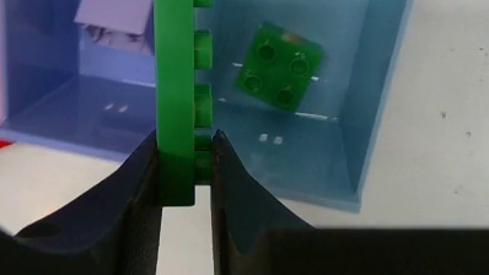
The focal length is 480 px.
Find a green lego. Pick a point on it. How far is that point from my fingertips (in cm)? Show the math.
Where the fingertips would meet: pixel (188, 143), depth ≈ 14.9 cm
Green lego: pixel (280, 63), depth ≈ 23.3 cm
Forward = object depth - fingertip depth = 23.3 - 14.9 = 8.4 cm
Right of the fingertips ≈ 4.1 cm
Down from the fingertips ≈ -2.9 cm
Distance = sqrt(forward^2 + right^2 + down^2) = sqrt(8.4^2 + 4.1^2 + (-2.9)^2) = 9.8 cm
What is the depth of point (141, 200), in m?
0.094
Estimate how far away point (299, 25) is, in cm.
23.3
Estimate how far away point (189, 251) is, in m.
0.291
